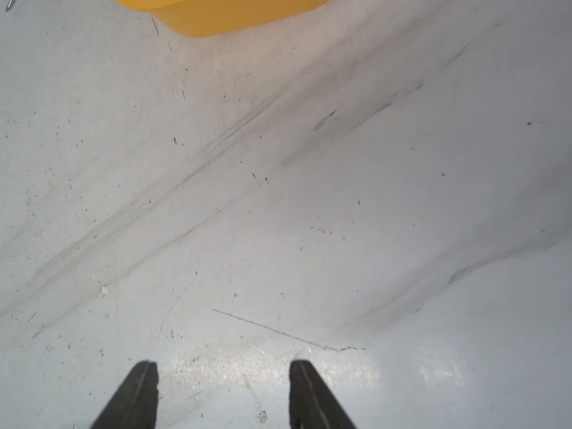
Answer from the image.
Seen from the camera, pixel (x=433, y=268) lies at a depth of 7.6 inches.
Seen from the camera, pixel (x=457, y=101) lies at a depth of 7.5 inches.
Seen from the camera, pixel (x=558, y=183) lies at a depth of 7.2 inches.
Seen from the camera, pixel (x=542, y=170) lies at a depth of 7.2 inches.
